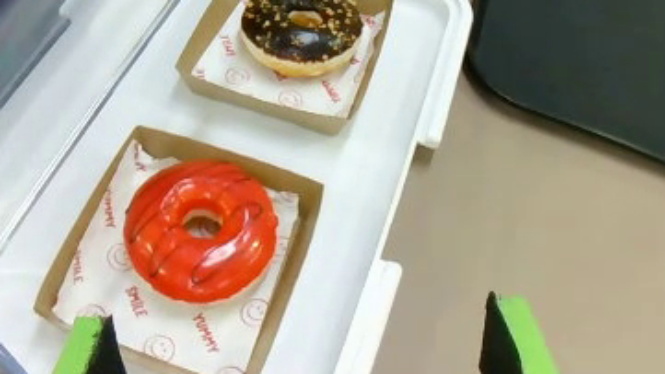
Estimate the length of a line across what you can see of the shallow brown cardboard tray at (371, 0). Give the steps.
Actual span ≈ 13.8 cm
Edges: (202, 16), (373, 68)
Apparent span = √((373 − 202)² + (68 − 16)²) = 179 px
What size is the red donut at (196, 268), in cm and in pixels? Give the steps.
Actual span ≈ 9.0 cm
Edges: (149, 281), (253, 177)
Apparent span = √((253 − 149)² + (281 − 177)²) = 147 px
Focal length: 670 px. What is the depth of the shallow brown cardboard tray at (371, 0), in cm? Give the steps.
Depth = focal length × actual span / apparent span = 670 × 13.8 / 179 = 51.7 cm
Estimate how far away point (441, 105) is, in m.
0.470
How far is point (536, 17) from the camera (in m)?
0.572
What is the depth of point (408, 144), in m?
0.468
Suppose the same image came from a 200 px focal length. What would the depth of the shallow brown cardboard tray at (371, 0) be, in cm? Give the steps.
Depth = focal length × actual span / apparent span = 200 × 13.8 / 179 = 15.4 cm
